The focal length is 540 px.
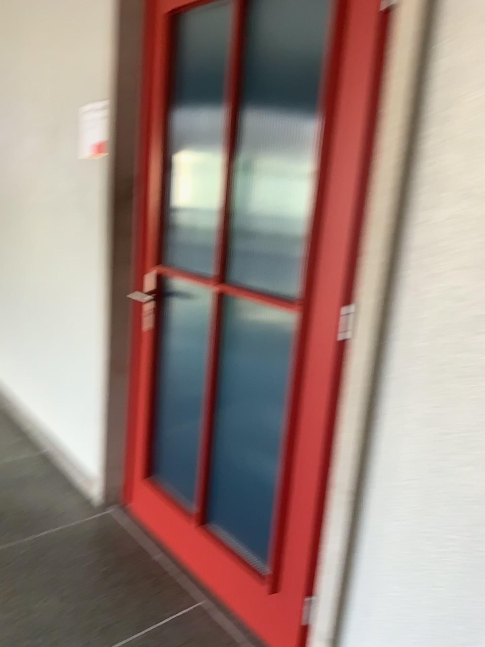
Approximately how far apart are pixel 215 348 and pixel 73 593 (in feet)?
3.23

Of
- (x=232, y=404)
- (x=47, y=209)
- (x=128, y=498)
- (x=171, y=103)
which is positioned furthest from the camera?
(x=47, y=209)

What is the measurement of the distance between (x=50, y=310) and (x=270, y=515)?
170cm

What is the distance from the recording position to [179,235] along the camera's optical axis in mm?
2277

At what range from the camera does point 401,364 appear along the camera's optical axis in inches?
48.0

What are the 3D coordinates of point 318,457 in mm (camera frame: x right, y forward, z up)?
(210, 1518, -382)

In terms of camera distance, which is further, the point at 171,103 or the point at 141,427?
the point at 141,427

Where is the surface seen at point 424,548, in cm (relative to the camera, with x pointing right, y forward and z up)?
(41, 121, -51)

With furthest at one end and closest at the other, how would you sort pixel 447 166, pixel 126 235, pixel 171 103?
pixel 126 235
pixel 171 103
pixel 447 166

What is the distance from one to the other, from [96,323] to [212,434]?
84 centimetres

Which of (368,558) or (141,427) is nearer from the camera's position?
(368,558)

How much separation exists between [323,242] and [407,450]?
0.56 meters

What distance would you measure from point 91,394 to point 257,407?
1093 millimetres

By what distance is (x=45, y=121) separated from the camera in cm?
267

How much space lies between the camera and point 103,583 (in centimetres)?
193

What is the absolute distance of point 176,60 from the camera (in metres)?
1.98

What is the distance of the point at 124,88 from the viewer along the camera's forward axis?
2.06m

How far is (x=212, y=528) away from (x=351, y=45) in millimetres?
1595

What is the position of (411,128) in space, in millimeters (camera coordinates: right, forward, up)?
(354, 1135, 405)

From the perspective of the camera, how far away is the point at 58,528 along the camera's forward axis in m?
2.22

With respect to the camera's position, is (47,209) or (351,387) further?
(47,209)

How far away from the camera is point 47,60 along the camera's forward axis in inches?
102

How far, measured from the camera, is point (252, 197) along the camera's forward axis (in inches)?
66.6
